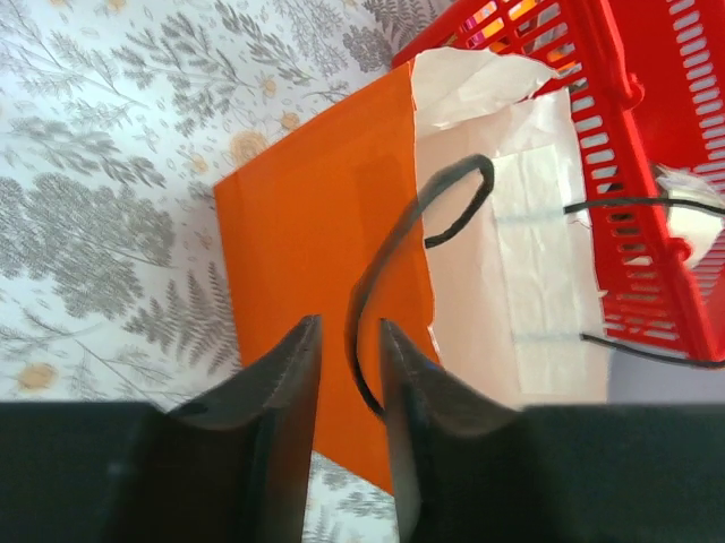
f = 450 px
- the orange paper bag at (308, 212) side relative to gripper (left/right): Left.
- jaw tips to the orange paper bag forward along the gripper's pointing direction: 114 mm.
